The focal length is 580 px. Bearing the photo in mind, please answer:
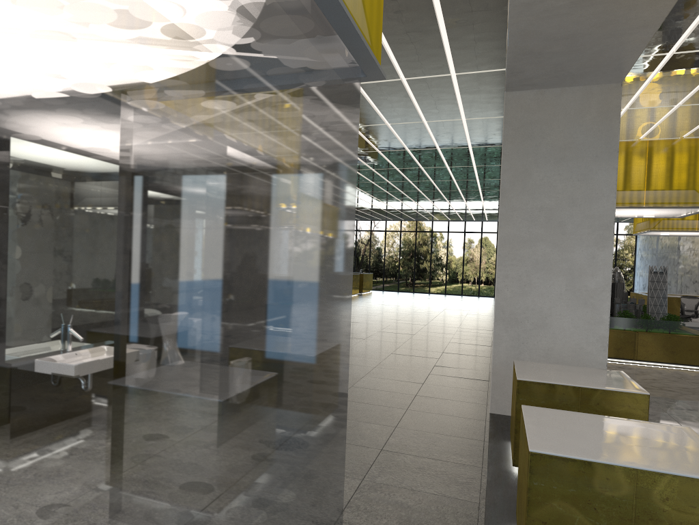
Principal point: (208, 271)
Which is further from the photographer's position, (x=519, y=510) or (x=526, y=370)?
(x=526, y=370)

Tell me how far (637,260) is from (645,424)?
44.1m

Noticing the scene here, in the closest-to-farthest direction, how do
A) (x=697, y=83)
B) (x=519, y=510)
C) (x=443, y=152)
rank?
(x=519, y=510), (x=697, y=83), (x=443, y=152)

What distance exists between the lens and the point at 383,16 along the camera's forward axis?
815cm

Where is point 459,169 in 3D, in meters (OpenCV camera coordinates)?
(9.08, -3.68, 20.98)

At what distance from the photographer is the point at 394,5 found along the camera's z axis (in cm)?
778

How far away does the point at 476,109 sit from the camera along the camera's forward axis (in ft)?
42.2

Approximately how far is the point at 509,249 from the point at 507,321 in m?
1.19

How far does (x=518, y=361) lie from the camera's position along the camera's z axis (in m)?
8.17

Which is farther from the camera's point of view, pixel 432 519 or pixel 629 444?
pixel 432 519

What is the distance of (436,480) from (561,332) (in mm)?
4303

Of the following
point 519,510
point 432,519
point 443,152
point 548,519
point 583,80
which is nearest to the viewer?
point 548,519

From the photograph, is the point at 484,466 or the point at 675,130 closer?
the point at 484,466

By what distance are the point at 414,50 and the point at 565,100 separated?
8.25ft

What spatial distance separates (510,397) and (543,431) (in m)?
5.54

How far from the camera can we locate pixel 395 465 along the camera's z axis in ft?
23.3

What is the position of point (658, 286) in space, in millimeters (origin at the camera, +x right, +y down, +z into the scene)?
(13501, 440, 17463)

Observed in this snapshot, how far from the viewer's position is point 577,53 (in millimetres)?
7819

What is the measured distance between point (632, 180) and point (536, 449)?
577 inches

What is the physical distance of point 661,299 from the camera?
17378mm

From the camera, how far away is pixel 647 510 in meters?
3.94

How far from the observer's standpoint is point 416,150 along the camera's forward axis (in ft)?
58.1

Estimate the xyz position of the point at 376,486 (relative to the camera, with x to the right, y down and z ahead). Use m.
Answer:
(1.85, 2.37, 6.43)
